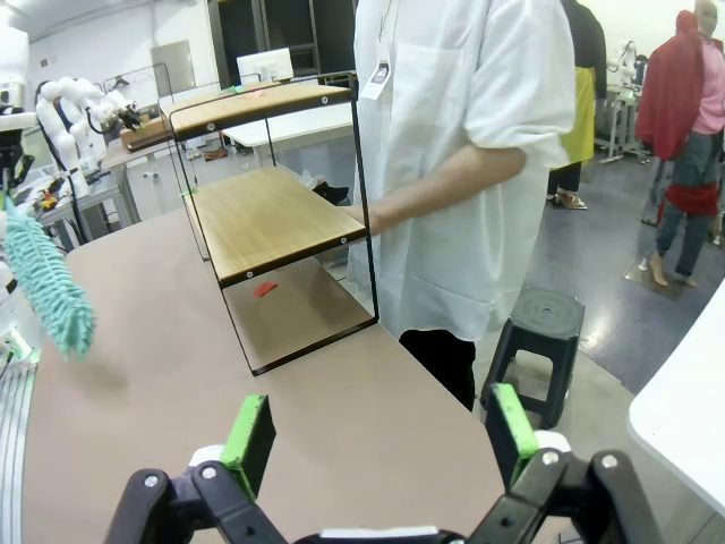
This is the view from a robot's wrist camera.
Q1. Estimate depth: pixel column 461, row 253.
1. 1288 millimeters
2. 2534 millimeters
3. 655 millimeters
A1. 3

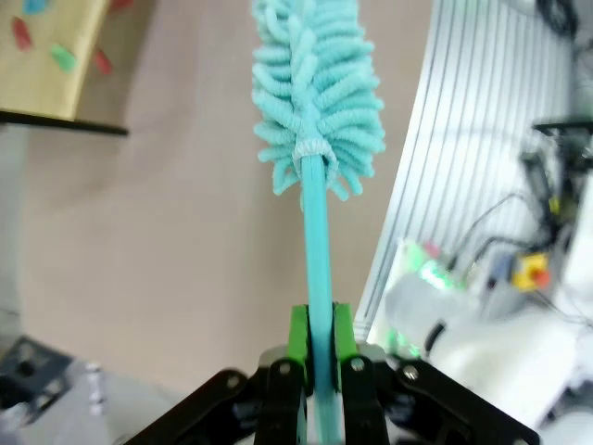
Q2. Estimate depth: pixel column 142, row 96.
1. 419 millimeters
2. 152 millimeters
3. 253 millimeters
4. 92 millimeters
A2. 1

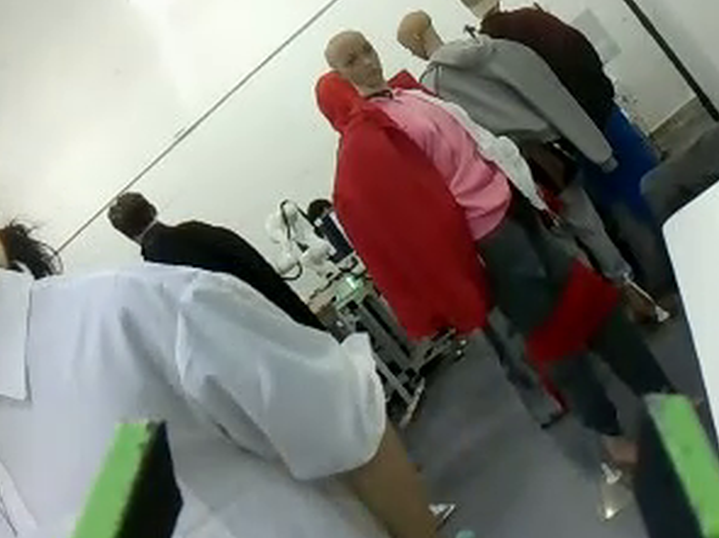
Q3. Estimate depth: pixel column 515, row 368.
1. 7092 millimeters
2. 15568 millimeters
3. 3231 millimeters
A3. 3

